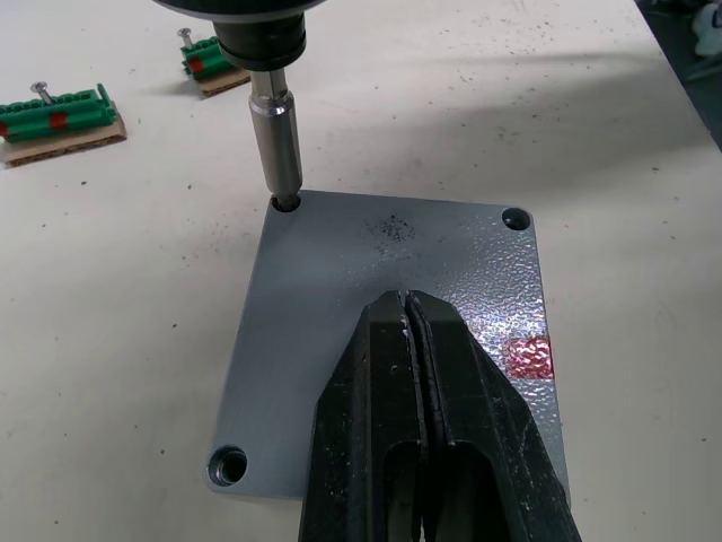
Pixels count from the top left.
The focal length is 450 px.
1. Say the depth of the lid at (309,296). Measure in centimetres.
10.3 centimetres from the camera.
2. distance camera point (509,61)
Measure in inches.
9.3 inches.
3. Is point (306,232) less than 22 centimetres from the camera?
Yes
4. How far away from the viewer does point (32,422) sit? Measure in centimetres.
Roughly 13.9 centimetres from the viewpoint.
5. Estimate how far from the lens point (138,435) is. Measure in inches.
5.4 inches.
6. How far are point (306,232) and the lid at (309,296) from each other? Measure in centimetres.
Roughly 1.7 centimetres in a straight line.
